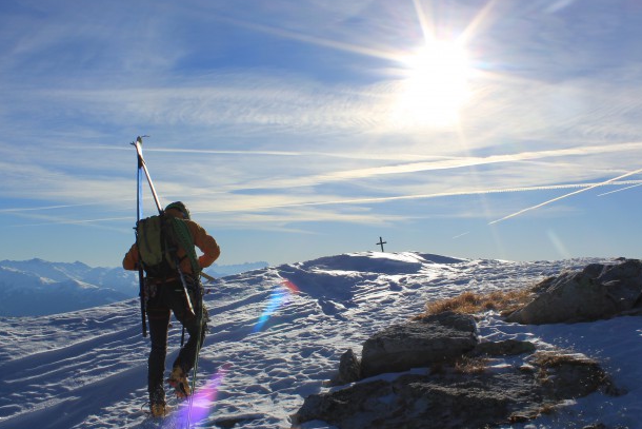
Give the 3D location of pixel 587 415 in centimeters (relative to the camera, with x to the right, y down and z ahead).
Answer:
(328, 248, 595)

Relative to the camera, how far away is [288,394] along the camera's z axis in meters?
9.31

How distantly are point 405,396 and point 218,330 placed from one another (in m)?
9.76

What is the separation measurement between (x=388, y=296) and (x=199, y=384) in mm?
9893

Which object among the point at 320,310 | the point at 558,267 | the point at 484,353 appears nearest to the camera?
the point at 484,353

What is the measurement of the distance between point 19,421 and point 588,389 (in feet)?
34.0

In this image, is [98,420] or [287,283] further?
[287,283]

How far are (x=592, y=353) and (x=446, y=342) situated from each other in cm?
233

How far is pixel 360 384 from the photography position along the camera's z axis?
322 inches

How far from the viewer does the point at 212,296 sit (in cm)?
2212

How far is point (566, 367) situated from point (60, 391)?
36.2ft

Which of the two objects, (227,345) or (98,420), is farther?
(227,345)

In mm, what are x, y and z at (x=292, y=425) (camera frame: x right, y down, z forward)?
(-429, 3208, 7657)

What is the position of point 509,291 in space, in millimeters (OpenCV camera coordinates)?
(5893, 2405, 15159)

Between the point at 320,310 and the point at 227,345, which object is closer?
the point at 227,345

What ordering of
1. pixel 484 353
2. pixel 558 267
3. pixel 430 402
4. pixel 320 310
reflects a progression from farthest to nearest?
pixel 558 267 > pixel 320 310 > pixel 484 353 > pixel 430 402

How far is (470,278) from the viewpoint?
2100 cm

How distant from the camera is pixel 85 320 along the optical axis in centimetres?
1962

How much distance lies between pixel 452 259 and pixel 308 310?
566 inches

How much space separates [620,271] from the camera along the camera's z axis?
34.2ft

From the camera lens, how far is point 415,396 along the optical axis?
7.27 metres

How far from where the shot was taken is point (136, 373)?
12.2m

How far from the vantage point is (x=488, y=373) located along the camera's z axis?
762 centimetres
